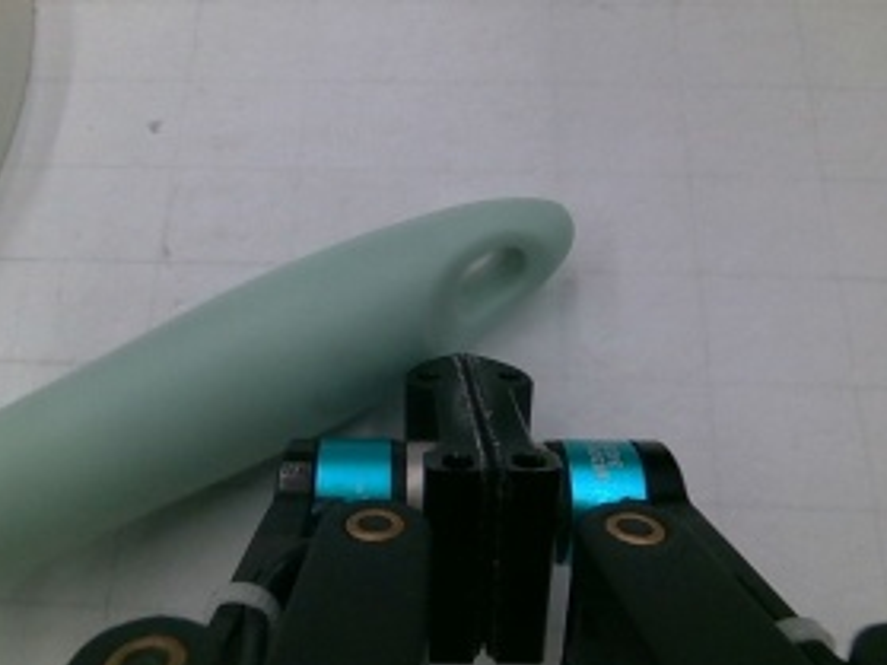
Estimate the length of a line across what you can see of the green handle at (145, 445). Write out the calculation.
Physical size ≈ 2.3 cm
Edge pixels: (102, 357), (172, 500)
Apparent size = sqrt((172 - 102)^2 + (500 - 357)^2) = 159 px
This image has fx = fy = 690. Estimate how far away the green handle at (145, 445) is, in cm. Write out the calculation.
Distance from the camera = focal length * physical size / apparent size = 690 * 2.3 / 159 = 10.0 cm
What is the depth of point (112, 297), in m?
0.12
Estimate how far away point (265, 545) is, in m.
0.07
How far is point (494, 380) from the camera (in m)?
0.09
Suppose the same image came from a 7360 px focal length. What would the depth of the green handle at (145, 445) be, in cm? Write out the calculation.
Distance from the camera = focal length * physical size / apparent size = 7360 * 2.3 / 159 = 106.5 cm
